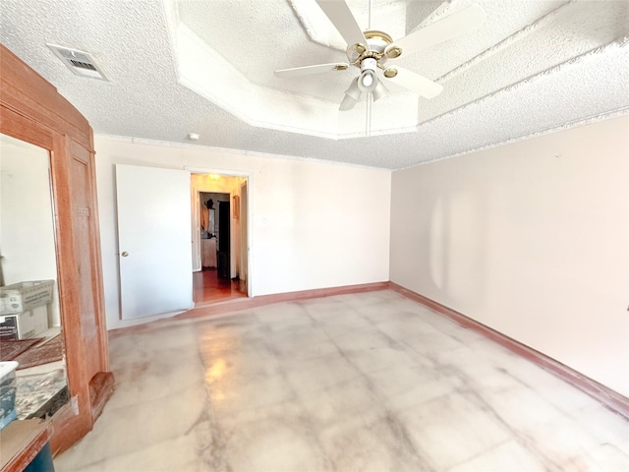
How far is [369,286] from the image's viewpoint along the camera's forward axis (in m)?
4.76

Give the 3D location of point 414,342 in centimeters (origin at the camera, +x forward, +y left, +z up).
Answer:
(291, -116, -124)

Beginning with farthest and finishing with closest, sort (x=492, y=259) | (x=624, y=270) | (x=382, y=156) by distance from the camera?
(x=382, y=156) > (x=492, y=259) > (x=624, y=270)

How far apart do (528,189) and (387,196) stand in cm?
233

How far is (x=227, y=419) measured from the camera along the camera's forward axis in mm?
1798

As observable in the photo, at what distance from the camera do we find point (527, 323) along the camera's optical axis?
2.71 m

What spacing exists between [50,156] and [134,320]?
2431 millimetres

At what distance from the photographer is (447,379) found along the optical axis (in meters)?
2.28

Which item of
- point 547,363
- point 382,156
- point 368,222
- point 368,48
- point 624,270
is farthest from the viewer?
point 368,222

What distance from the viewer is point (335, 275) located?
4.49 m

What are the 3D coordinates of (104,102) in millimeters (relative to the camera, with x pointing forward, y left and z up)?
(2080, 1745, 1107)

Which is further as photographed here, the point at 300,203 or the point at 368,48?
the point at 300,203

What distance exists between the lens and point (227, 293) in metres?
4.21

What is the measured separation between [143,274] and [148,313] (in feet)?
1.62

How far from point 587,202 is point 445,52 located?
1.84 m

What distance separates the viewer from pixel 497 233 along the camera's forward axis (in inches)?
118

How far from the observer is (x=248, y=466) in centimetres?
148

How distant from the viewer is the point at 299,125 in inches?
109

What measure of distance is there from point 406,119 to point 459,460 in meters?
2.85

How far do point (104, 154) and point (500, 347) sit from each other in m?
5.12

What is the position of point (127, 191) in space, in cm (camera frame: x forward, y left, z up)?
(296, 222, 53)

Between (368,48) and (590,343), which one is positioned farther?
(590,343)

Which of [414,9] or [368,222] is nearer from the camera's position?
[414,9]
